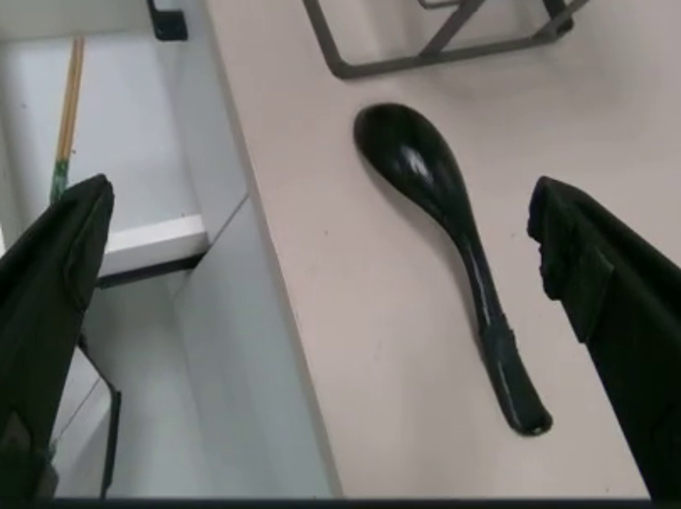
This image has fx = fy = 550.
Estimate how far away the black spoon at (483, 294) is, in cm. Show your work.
Real size: about 16.1 cm
Endpoints: (380, 105), (550, 417)
Size in the image = sqrt((550 - 380)^2 + (417 - 105)^2) = 355 px
Depth = focal length * real size / size in the image = 550 * 16.1 / 355 = 24.9 cm
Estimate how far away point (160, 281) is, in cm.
93.2
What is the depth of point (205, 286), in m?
0.520
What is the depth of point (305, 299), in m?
0.235
